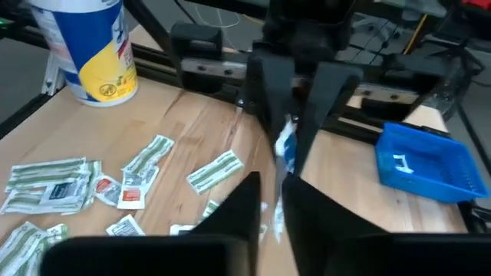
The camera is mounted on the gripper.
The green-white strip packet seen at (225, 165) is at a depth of 15.4 inches.
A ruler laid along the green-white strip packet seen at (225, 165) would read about 3.3 inches.
